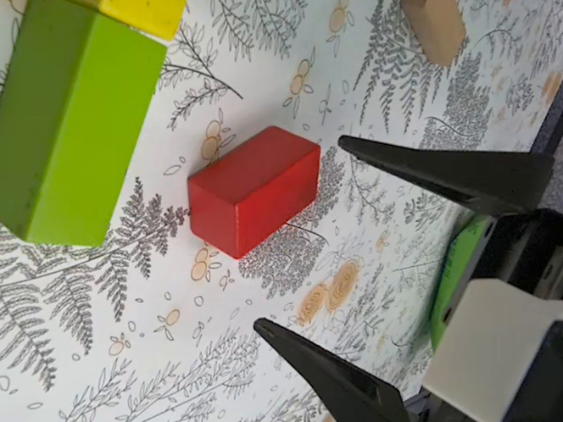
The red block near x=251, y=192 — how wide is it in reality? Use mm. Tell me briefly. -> Maybe 38 mm.
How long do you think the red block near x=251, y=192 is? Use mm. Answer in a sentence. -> It comes to about 65 mm.
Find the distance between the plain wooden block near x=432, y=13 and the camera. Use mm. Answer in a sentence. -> I'd estimate 322 mm.
